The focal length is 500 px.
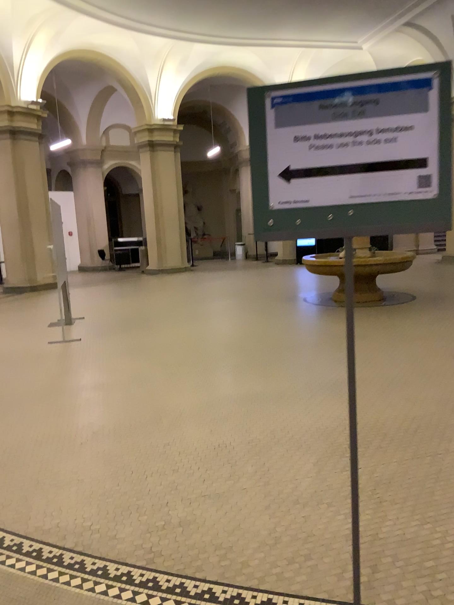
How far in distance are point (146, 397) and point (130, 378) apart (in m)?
0.59

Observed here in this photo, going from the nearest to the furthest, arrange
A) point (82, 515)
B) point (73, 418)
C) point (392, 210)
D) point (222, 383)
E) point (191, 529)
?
point (392, 210)
point (191, 529)
point (82, 515)
point (73, 418)
point (222, 383)

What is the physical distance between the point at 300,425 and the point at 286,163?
2657 millimetres

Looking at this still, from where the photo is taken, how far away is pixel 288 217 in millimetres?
1330

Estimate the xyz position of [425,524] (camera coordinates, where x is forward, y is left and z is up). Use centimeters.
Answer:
(239, -95, -109)

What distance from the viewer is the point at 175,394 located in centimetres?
444

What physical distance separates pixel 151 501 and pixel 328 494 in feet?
3.13

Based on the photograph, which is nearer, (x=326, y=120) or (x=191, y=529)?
(x=326, y=120)

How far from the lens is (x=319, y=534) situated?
7.73 feet

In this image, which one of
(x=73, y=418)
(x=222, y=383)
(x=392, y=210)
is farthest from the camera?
(x=222, y=383)

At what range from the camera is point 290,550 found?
2.25 metres

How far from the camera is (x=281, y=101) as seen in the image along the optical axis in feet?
4.30

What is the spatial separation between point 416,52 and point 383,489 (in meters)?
2.16

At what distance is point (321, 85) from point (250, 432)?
2.72m

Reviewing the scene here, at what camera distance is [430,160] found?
1239 mm

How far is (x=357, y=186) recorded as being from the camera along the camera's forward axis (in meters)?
1.30

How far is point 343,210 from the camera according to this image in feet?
4.30

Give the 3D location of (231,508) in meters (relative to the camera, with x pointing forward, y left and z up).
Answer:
(2.62, -0.03, -1.10)

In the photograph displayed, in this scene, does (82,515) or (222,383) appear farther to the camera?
(222,383)

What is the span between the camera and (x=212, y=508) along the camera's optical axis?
2625 mm

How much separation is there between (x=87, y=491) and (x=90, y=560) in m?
0.62

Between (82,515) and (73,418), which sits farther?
(73,418)

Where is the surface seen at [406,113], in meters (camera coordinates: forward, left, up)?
(1.24, -0.45, 0.45)
